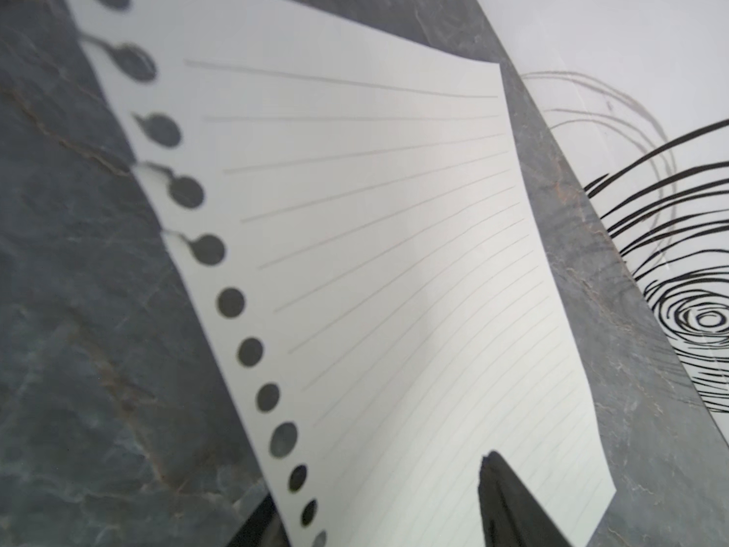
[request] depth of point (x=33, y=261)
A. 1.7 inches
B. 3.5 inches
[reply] B. 3.5 inches
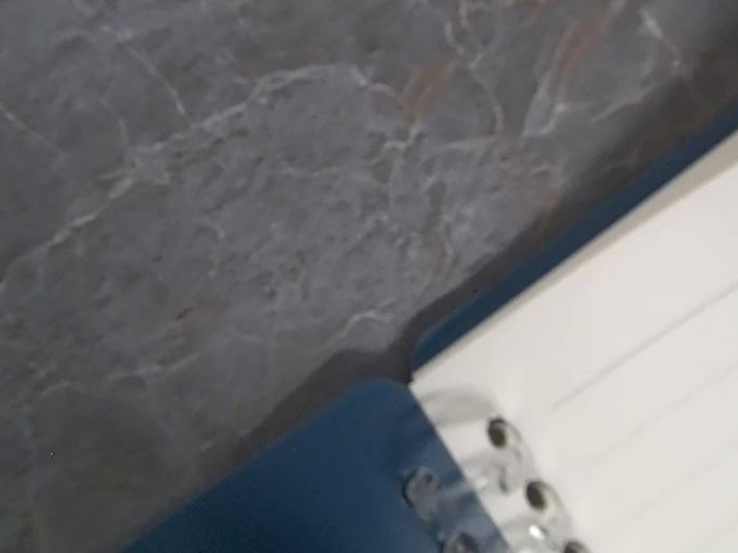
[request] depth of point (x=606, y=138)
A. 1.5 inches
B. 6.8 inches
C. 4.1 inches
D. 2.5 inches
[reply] C. 4.1 inches
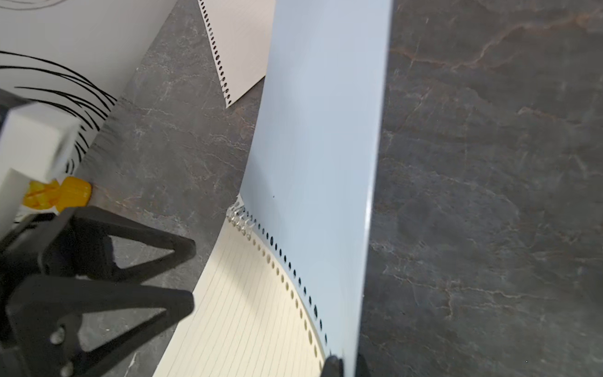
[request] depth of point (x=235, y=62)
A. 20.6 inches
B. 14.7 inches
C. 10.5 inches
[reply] B. 14.7 inches
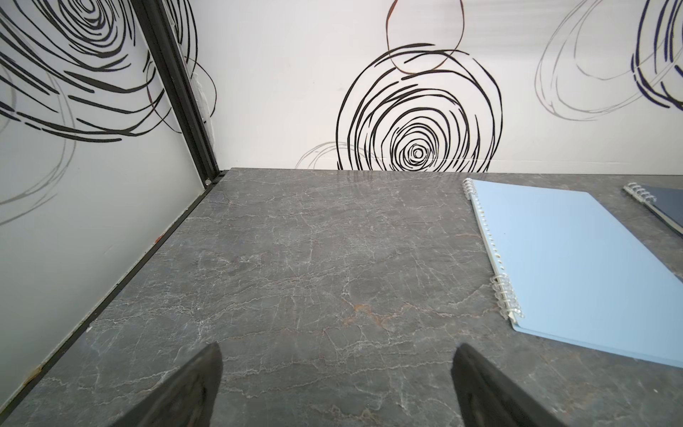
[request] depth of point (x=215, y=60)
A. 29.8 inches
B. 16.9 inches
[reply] B. 16.9 inches
